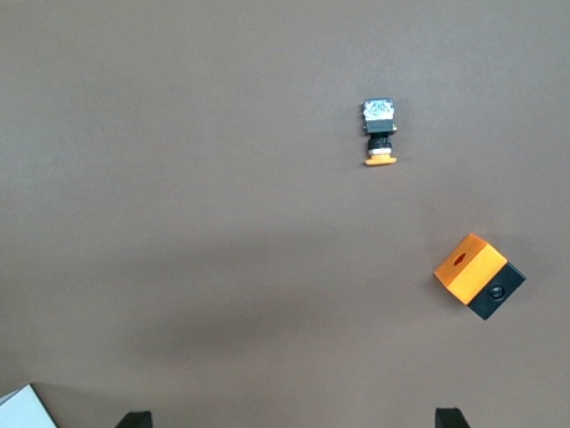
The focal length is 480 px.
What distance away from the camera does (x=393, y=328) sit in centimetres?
63.4

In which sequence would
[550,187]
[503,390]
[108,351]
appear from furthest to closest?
[108,351] → [503,390] → [550,187]

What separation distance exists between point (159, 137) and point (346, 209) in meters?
0.255

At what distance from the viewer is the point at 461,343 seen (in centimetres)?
62.6

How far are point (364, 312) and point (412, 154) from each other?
217mm

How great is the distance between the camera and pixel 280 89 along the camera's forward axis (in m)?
0.606

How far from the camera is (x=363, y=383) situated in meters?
0.649

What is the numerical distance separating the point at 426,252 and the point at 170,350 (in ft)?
1.233

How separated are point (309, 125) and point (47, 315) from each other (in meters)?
0.443

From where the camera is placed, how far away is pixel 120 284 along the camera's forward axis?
66.4 cm

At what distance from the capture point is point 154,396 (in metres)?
0.683

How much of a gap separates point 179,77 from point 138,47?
0.199 ft

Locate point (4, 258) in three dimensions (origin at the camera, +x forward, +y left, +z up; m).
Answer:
(0.675, 0.378, -0.062)

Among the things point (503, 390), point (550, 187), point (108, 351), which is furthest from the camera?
point (108, 351)

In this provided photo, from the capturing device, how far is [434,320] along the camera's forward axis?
24.64 inches

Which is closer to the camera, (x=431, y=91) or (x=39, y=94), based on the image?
(x=431, y=91)

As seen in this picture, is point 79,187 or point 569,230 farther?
point 79,187

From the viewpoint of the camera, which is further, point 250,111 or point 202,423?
point 202,423

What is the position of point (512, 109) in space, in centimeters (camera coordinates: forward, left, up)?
(57.9, -28.2, 12.9)

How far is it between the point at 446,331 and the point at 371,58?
0.368m

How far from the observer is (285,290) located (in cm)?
64.2

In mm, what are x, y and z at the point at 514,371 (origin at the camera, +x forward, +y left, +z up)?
(623, -317, -217)

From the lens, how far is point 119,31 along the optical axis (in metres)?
0.619
